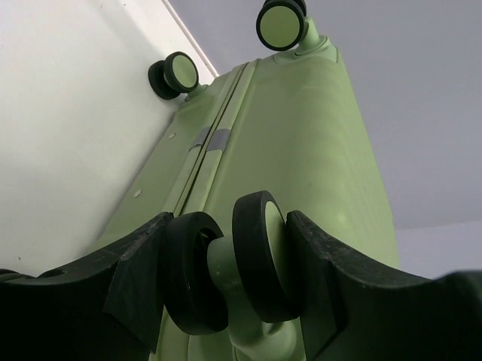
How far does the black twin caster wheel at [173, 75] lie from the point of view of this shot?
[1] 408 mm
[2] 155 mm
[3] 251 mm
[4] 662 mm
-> [1] 408 mm
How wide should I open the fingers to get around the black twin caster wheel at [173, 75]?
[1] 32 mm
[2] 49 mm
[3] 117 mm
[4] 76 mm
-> [2] 49 mm
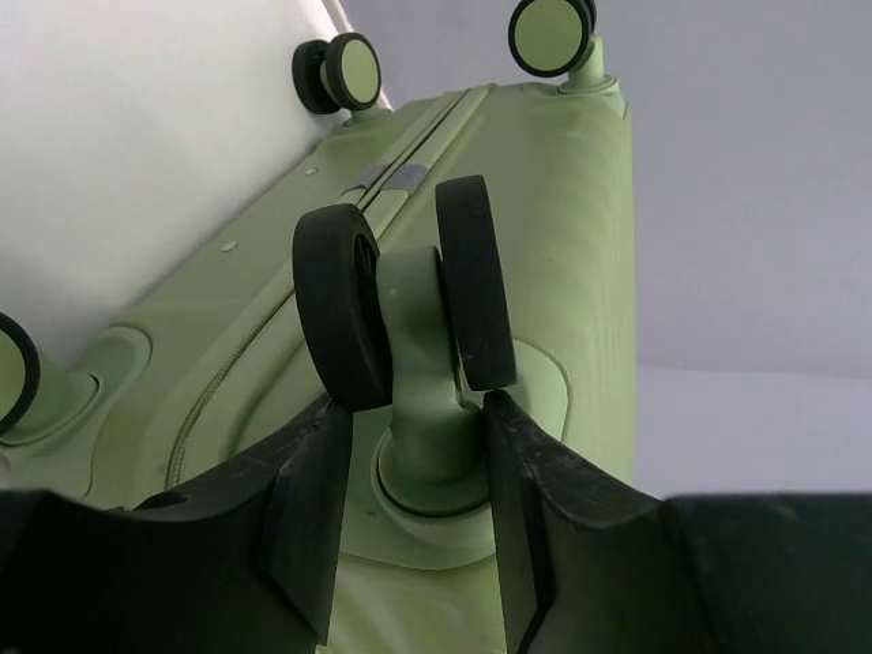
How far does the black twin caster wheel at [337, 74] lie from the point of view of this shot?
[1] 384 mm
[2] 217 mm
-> [1] 384 mm
